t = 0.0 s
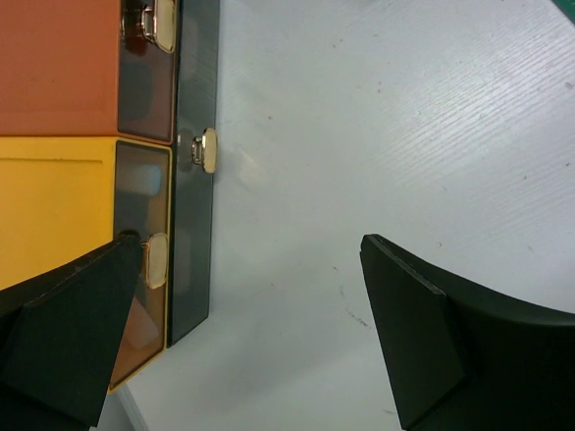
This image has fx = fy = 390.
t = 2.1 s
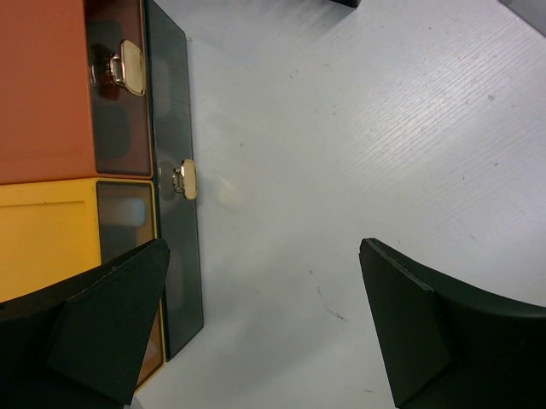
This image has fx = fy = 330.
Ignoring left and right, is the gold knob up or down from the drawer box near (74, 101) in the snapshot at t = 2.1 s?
Down
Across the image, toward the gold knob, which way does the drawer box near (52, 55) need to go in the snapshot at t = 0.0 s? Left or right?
Right
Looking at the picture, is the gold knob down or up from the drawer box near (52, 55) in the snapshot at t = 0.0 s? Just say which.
Down
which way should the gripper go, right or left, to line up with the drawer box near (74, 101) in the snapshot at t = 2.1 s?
Left
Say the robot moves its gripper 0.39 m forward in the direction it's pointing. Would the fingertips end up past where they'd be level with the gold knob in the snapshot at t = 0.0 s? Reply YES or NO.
YES
